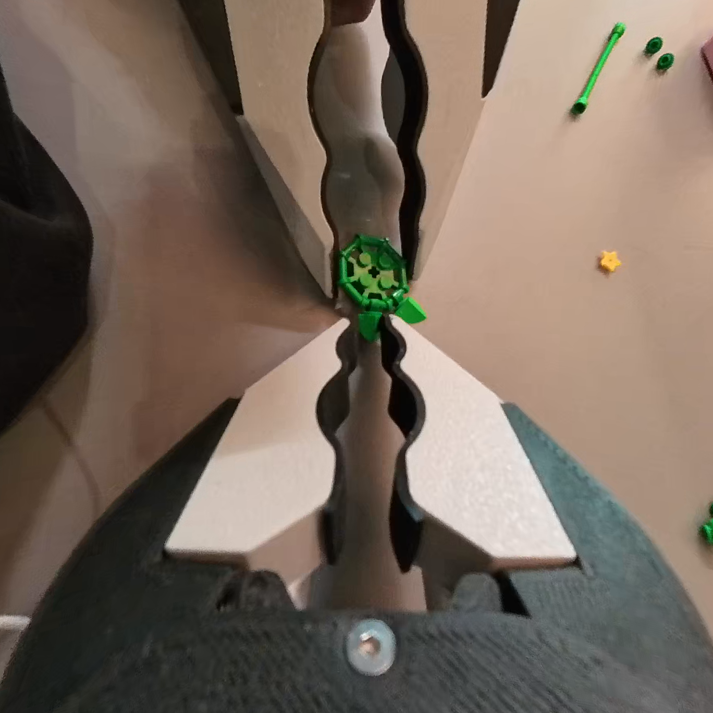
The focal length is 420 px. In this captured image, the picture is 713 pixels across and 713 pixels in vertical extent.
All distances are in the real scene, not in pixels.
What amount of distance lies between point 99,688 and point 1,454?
4.45 inches

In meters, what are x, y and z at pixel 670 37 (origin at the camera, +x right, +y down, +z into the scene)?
(0.182, -0.184, 0.235)

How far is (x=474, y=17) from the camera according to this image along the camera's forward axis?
4.54 inches

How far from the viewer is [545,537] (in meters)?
0.065

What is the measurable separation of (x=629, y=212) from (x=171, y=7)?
223 mm

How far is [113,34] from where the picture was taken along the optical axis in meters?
0.170

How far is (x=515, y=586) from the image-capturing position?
0.195 ft

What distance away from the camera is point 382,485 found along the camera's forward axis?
0.148 meters

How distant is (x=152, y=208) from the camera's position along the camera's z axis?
6.16 inches

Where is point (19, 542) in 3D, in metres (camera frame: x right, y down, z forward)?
(-0.097, 0.054, 0.126)

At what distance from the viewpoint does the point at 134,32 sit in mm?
171

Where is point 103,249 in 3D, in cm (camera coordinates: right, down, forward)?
(-8.7, -3.7, 15.0)

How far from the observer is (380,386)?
0.156m

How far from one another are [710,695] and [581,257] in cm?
17.5

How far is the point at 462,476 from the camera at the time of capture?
76 mm

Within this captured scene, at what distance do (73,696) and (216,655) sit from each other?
0.62 inches

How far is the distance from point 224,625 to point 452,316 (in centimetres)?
13.8
